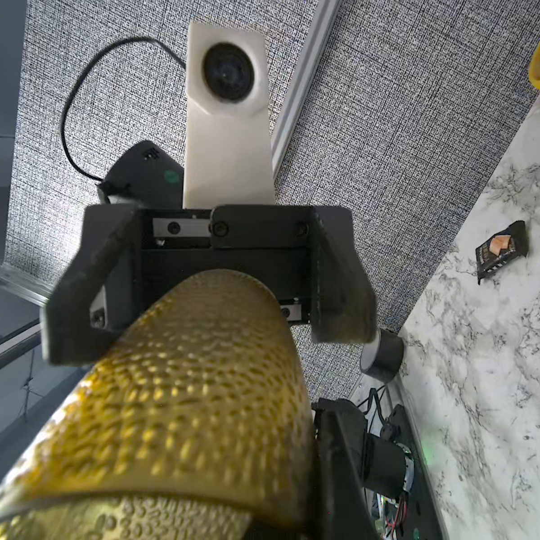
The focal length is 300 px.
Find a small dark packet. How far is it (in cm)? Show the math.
Pixel: (505, 246)
Endpoints: (477, 264), (526, 234)
Span in the image = sqrt((526 - 477)^2 + (264 - 234)^2) = 57 px
True span ≈ 7.7 cm
Distance from the camera = focal length * true span / span in the image = 300 * 7.7 / 57 = 40.5 cm
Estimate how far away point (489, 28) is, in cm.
53.5
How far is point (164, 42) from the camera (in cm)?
60.0
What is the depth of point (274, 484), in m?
0.06
